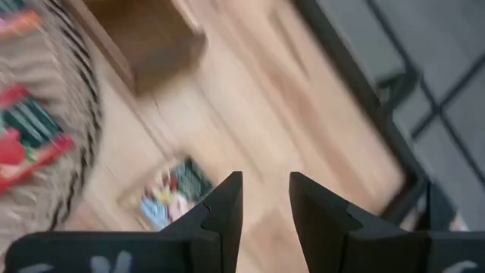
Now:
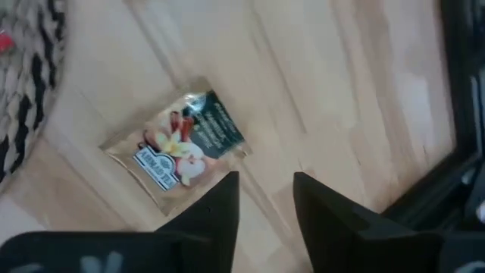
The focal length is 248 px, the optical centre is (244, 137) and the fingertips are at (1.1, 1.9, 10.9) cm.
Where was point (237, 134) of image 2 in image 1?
[210, 184]
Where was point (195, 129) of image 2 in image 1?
[180, 183]
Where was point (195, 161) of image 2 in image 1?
[181, 205]
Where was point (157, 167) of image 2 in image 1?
[154, 212]
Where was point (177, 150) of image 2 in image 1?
[168, 199]
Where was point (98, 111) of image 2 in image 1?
[116, 176]
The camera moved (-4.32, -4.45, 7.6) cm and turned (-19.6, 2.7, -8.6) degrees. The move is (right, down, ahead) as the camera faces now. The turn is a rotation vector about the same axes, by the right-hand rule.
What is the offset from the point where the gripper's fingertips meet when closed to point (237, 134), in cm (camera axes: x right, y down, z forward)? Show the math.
In image 1: (210, 184)
Lens distortion: small
With the camera's turn undone = (210, 184) rotated by (19.6, -2.7, 8.6) degrees = (198, 92)
Disparity in y = 92 - 134 = -42 px
Pixels from centre = 92 - 137 = -45 px
Depth = (focal length · move down - pixels from centre · move ahead) / disparity = (248 · (-4.45) - (-45) · 7.6) / (-42) = (-1103.6 - (-342)) / (-42) = -761.6 / (-42) = 18.1 cm
Right of the camera = (x - centre x) · depth / focal length = (237 - 244) · 18.1 / 248 = -0.5 cm
Down from the camera = (y - centre y) · depth / focal length = (134 - 137) · 18.1 / 248 = -0.2 cm
From the fingertips = (right, down, depth) - fingertips = (-0.5, -0.2, 18.1) - (1.1, 1.9, 10.9) = (-1.6, -2.1, 7.2) cm
Would the fingertips close on that exact spot? no
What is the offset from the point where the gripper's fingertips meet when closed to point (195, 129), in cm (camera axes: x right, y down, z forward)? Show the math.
In image 1: (180, 183)
Lens distortion: small
With the camera's turn undone = (180, 183) rotated by (19.6, -2.7, 8.6) degrees = (167, 86)
Disparity in y = 86 - 129 = -43 px
Pixels from centre = 86 - 137 = -51 px
Depth = (focal length · move down - pixels from centre · move ahead) / disparity = (248 · (-4.45) - (-51) · 7.6) / (-43) = (-1103.6 - (-387.6)) / (-43) = -716 / (-43) = 16.7 cm
Right of the camera = (x - centre x) · depth / focal length = (195 - 244) · 16.7 / 248 = -3.3 cm
Down from the camera = (y - centre y) · depth / focal length = (129 - 137) · 16.7 / 248 = -0.5 cm
From the fingertips = (right, down, depth) - fingertips = (-3.3, -0.5, 16.7) - (1.1, 1.9, 10.9) = (-4.4, -2.4, 5.8) cm
Would the fingertips close on that exact spot? no
